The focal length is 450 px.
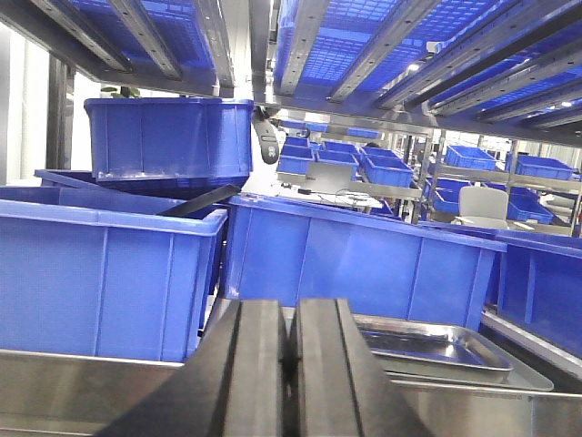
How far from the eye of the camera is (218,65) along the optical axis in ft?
3.54

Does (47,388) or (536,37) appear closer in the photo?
(47,388)

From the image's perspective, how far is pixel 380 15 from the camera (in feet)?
2.57

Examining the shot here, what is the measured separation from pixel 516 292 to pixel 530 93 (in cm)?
50.7

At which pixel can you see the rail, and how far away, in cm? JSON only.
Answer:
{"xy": [82, 387], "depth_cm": 46.5}

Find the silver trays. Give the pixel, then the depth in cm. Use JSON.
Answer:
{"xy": [428, 345], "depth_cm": 69.5}

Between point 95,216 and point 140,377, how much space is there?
0.579ft

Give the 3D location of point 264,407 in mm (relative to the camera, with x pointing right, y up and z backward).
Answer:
(-3, -35, -76)

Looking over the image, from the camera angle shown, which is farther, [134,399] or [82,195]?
[82,195]

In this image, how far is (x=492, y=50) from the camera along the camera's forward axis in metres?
0.82

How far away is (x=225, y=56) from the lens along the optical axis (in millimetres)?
1009

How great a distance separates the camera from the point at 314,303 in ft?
0.36

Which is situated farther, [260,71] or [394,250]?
[260,71]

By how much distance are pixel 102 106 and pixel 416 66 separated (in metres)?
0.69

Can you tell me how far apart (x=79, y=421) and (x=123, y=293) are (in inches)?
5.25

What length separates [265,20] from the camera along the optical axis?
87.2 centimetres

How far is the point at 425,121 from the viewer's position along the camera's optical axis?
1.30 metres

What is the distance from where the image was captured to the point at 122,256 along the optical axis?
47.9 centimetres

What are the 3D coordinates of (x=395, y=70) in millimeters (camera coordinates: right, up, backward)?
(265, 305, -1042)
